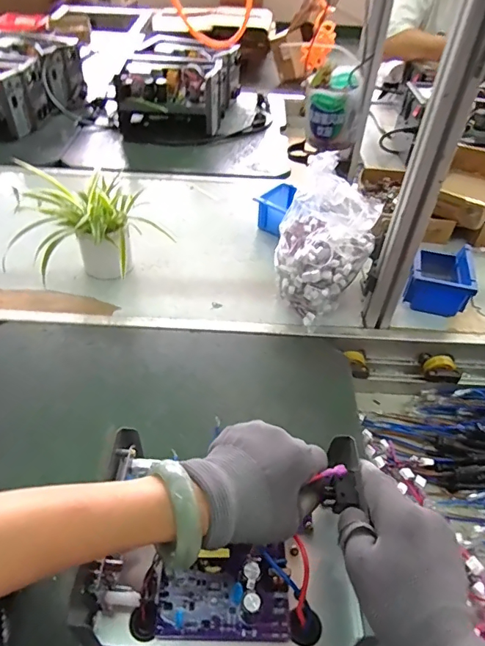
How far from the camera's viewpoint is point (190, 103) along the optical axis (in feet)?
4.275

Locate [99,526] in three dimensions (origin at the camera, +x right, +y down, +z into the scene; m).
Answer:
(-0.086, 0.122, 0.273)

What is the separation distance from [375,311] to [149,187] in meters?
0.605

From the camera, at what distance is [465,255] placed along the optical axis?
82.2cm

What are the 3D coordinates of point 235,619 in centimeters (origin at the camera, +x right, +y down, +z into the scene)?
(-0.5, 22.1, 34.1)

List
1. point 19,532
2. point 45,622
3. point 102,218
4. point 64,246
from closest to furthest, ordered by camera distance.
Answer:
1. point 19,532
2. point 45,622
3. point 102,218
4. point 64,246

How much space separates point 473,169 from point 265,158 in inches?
19.86

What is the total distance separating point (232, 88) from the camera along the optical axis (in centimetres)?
145.7

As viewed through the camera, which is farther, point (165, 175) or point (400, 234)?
point (165, 175)

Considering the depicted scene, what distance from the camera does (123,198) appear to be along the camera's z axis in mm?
852

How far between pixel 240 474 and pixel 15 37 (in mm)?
1772

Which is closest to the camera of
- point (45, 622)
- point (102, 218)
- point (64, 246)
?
point (45, 622)

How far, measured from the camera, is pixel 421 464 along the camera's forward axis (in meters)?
0.664

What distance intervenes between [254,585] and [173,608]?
2.57 inches

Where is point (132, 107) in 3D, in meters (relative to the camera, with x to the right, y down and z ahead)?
(-0.305, -0.598, 1.261)

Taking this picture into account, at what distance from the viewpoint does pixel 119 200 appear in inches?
32.70

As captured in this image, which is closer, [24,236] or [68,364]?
[68,364]

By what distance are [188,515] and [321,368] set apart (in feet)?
1.478

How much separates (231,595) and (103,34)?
236.4 centimetres

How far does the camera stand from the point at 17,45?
1.452 m

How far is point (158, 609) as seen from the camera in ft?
1.132

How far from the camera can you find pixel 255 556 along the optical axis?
363 millimetres

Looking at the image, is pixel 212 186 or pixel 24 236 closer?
pixel 24 236
